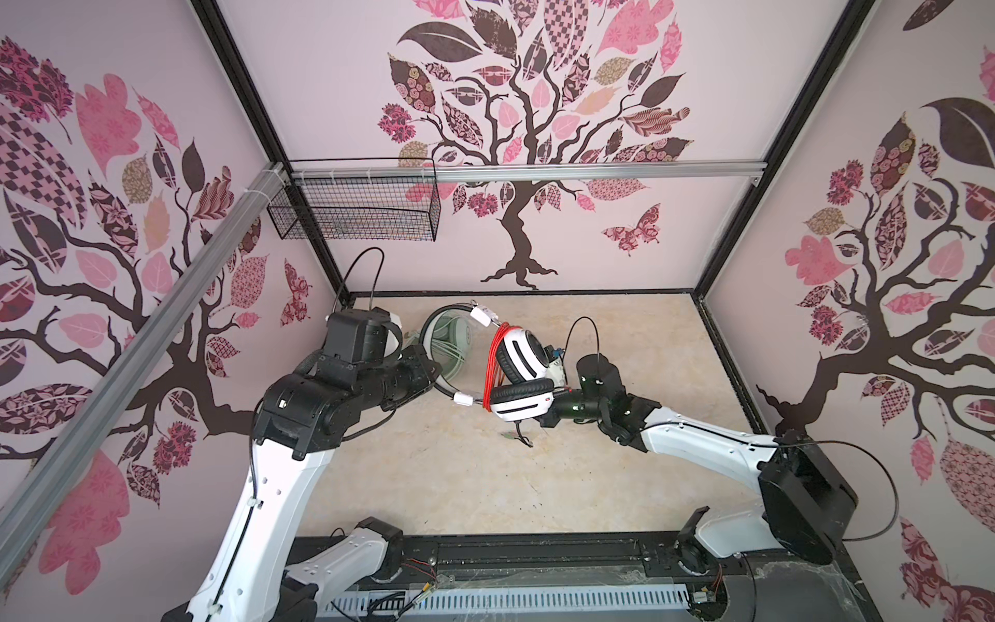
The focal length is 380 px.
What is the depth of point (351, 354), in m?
0.42
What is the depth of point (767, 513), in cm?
46.0
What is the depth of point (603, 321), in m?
1.17
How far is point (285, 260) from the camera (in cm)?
95.1
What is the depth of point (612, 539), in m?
0.79
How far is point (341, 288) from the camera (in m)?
1.22
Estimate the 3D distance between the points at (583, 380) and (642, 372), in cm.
46.1
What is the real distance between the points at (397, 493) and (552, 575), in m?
0.37
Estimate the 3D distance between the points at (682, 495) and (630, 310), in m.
0.56
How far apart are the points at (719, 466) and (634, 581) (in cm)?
38.0
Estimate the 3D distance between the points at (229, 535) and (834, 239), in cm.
109.7
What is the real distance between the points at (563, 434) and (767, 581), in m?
0.48
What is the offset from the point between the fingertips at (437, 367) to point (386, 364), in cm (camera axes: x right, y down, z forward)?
-4.6, -1.8, -12.6
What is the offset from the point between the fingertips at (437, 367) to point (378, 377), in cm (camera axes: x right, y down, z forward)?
-4.6, -0.4, -15.9
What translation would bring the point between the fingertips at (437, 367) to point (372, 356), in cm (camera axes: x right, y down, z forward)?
-4.2, -3.3, -19.1
